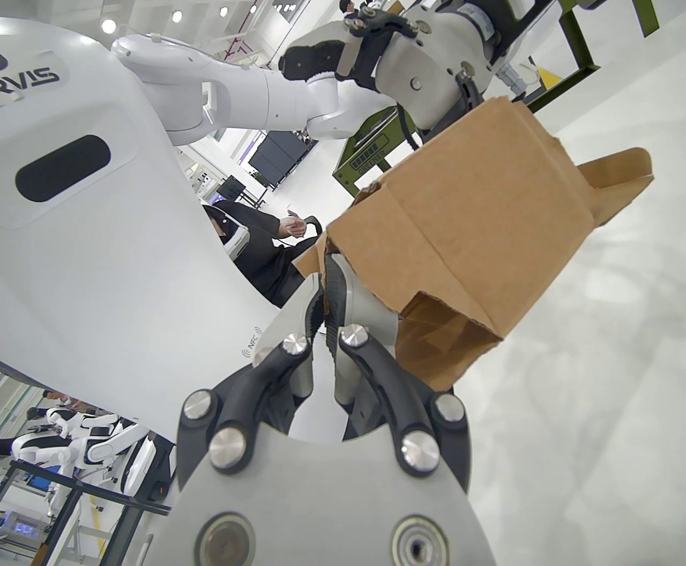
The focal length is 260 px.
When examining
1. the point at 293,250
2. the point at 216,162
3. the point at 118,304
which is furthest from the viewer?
the point at 216,162

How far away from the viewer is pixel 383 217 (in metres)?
0.10

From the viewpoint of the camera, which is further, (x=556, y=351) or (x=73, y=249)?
(x=556, y=351)

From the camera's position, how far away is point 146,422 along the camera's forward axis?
0.867ft

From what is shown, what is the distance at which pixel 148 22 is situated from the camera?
3920 millimetres

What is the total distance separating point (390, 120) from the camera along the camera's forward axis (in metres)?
0.55

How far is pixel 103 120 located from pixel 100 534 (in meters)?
3.98

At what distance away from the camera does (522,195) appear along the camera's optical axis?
0.367ft

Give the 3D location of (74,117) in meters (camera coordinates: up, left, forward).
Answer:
(0.111, 0.176, 0.167)

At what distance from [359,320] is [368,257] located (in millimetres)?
25

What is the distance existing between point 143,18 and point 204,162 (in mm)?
2467

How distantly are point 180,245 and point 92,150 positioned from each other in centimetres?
9.9

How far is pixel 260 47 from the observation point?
5.68m

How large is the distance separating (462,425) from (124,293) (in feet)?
0.82

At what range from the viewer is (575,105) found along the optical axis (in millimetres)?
401

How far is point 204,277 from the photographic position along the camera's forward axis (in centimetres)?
27.4

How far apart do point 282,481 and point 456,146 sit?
0.14m

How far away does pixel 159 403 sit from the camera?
0.25 metres

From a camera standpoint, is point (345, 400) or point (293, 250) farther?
point (293, 250)

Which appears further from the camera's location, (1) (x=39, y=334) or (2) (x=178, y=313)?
(2) (x=178, y=313)

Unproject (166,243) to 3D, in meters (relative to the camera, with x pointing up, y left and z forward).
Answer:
(0.029, 0.150, 0.240)

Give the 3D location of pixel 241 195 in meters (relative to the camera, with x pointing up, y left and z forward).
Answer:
(1.715, 1.879, 5.566)

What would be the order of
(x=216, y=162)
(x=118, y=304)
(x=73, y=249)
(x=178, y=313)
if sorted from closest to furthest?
1. (x=73, y=249)
2. (x=118, y=304)
3. (x=178, y=313)
4. (x=216, y=162)
